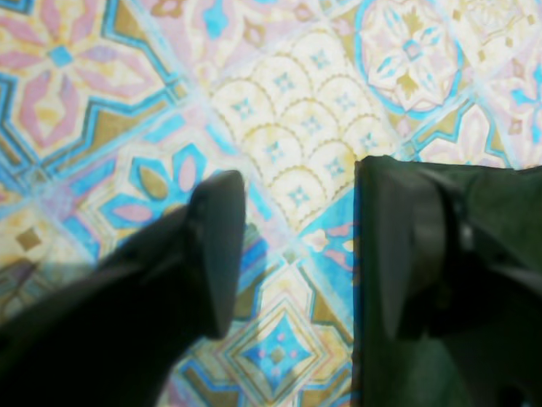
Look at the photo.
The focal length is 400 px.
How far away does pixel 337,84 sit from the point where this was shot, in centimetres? 24 centimetres
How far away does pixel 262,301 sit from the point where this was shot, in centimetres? 22 centimetres
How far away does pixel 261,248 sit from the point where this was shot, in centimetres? 22 centimetres
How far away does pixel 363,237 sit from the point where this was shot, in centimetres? 23 centimetres
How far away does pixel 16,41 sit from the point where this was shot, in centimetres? 19 centimetres
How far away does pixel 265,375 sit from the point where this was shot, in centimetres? 22 centimetres
